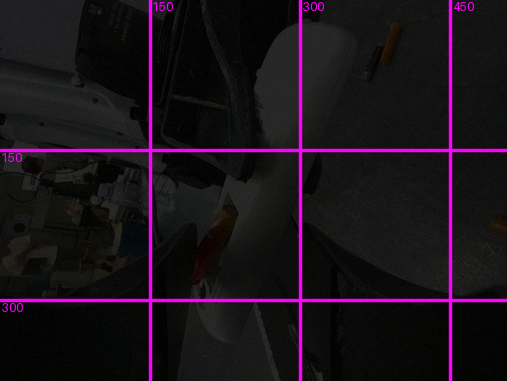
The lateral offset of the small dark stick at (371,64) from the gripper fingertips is 14cm to the right.
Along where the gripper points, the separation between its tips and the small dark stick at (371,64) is 25cm.
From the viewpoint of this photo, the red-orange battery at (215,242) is 14cm away.
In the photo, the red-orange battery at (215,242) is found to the left of the gripper.
